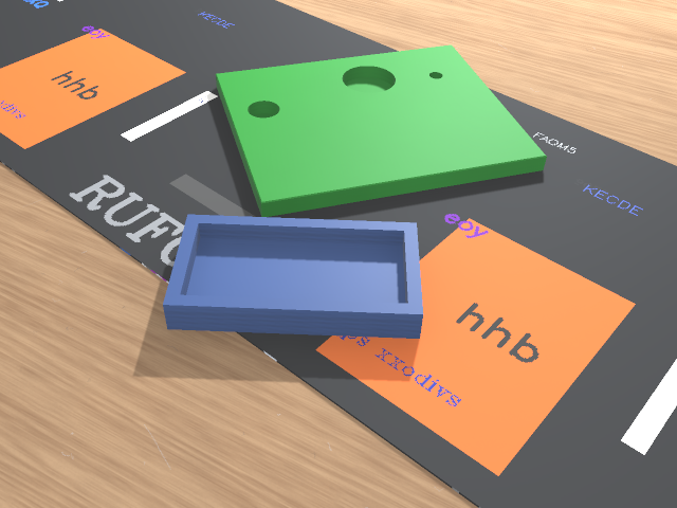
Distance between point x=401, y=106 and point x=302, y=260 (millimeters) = 133 mm
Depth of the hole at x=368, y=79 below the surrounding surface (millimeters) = 8 mm
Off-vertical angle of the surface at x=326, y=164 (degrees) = 90°
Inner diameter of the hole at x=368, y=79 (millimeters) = 31 mm
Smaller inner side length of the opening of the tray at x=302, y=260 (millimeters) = 44 mm
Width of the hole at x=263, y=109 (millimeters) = 18 mm
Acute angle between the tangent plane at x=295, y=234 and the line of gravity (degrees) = 0°
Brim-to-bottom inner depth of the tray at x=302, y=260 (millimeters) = 9 mm
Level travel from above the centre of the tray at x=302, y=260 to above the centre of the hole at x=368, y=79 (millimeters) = 165 mm
